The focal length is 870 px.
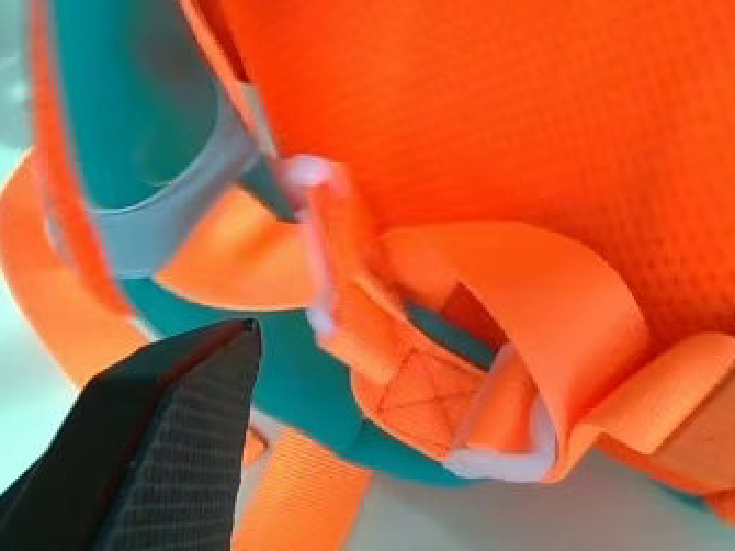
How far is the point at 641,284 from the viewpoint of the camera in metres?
0.13

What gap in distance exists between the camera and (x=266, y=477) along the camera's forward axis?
8.44 inches

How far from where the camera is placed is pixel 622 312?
4.99 inches

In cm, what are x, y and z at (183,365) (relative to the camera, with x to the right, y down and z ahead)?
(-1.7, 0.9, 8.4)

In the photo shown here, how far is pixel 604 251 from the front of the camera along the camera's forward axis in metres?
0.13

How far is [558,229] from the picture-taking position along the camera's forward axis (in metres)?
0.14

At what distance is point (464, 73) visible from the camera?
13.8cm

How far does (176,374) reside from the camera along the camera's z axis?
82 millimetres

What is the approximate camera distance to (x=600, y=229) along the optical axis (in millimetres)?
133

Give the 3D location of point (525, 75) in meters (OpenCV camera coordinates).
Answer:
(0.024, -0.031, 0.131)

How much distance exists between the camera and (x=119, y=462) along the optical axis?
0.07 metres

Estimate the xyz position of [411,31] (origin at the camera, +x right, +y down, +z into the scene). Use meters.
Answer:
(0.007, -0.040, 0.141)
